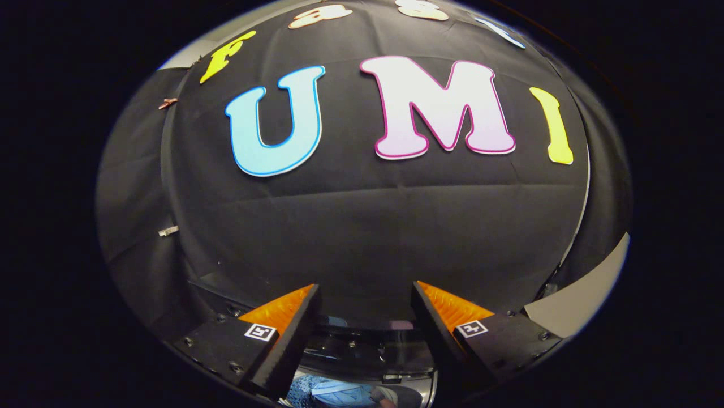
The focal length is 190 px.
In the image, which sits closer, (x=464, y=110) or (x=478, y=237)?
(x=464, y=110)

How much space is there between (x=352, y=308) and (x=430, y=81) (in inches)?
29.04

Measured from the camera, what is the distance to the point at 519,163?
33.0cm

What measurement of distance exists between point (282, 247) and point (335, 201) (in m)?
0.22

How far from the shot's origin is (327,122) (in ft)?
1.18

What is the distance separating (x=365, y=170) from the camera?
386mm

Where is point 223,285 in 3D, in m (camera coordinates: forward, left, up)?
(0.578, 0.643, -0.381)

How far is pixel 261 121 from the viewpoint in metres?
0.37

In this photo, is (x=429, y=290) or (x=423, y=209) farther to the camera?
(x=423, y=209)

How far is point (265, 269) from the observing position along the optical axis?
50.5 centimetres

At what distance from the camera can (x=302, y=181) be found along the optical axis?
0.41 meters

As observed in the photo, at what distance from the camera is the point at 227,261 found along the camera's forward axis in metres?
0.53

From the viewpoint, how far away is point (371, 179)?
390mm

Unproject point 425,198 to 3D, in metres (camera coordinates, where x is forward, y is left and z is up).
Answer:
(0.389, -0.127, 0.032)

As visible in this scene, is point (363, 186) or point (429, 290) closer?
point (429, 290)

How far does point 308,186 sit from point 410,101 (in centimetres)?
31.9

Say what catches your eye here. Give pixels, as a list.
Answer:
- washing machine [362,345]
- pale grey panel [577,300]

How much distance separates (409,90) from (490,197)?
33.4 cm
